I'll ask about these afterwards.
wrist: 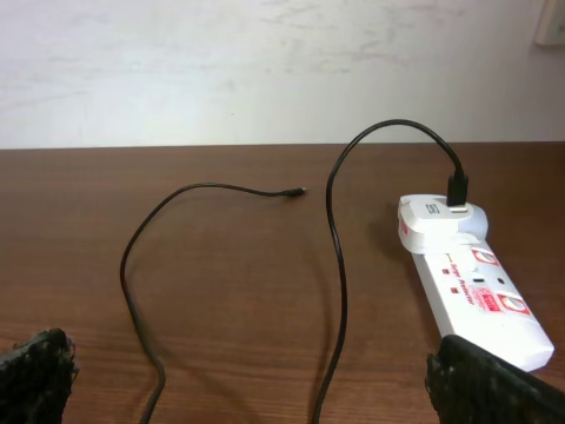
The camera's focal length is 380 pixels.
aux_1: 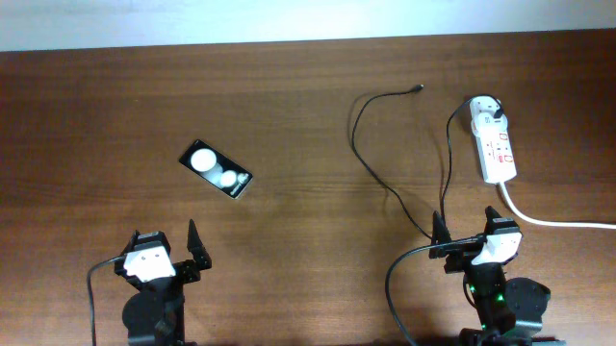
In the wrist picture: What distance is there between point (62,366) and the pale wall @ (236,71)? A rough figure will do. 540 mm
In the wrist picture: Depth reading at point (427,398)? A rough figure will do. 264 mm
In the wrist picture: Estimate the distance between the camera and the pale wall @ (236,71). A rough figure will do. 567 mm
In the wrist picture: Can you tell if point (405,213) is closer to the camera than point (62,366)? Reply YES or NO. NO
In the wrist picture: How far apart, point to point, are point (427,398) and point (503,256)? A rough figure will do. 189 mm
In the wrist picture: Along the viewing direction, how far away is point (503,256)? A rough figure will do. 387 mm
